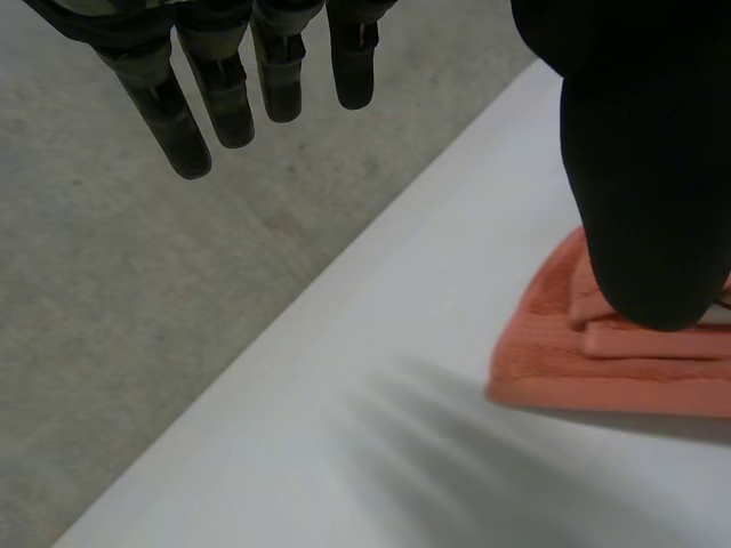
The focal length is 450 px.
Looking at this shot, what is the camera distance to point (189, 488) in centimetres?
44.9

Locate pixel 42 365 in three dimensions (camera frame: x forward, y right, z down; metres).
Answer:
(0.567, -0.414, 0.113)

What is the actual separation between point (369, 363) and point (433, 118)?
54.5 cm

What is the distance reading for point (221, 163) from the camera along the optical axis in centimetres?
64.5

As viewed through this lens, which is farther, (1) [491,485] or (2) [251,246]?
(2) [251,246]

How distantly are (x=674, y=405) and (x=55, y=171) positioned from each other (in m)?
0.666

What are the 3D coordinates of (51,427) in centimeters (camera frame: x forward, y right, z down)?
(57.7, -40.9, 19.5)

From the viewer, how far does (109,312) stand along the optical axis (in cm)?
59.6

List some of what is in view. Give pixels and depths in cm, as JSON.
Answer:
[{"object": "grey carpeted floor", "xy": [137, 285], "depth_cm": 60.9}]

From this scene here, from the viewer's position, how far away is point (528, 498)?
217mm

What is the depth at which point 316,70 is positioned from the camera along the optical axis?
0.697 meters

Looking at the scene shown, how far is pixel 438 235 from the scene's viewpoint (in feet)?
1.715

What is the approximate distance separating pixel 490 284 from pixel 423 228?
0.214 m

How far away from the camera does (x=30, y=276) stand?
0.554 m

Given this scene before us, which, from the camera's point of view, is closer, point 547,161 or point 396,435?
point 396,435

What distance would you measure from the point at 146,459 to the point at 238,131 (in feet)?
1.847

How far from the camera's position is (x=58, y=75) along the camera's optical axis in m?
0.552

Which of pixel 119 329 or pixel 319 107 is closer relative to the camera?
pixel 119 329
